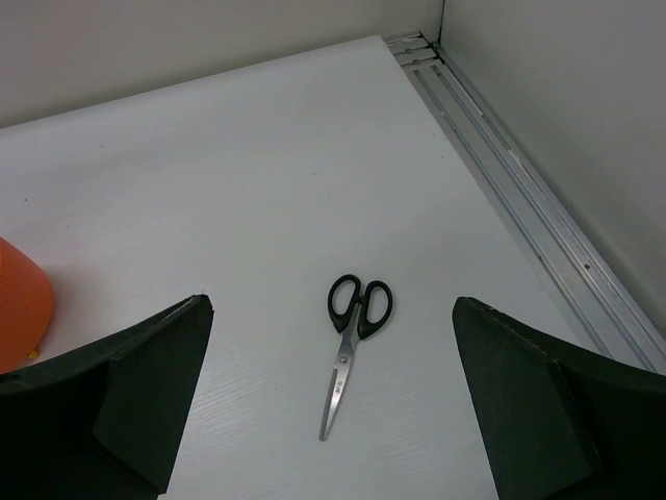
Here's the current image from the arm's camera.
In this image, the depth of point x=210, y=97 is roughly fifty-nine centimetres.
The z-distance from the camera to point x=158, y=357 is eleven centimetres.
Point x=104, y=394 is at a depth of eight centimetres.
The distance between the camera and point x=100, y=345 comes out to ten centimetres.
From the lens, point x=616, y=208 is about forty-five centimetres away.
Point x=298, y=254 has a depth from the camera of forty-five centimetres.
Point x=548, y=360 appears at a camera distance of eight centimetres.
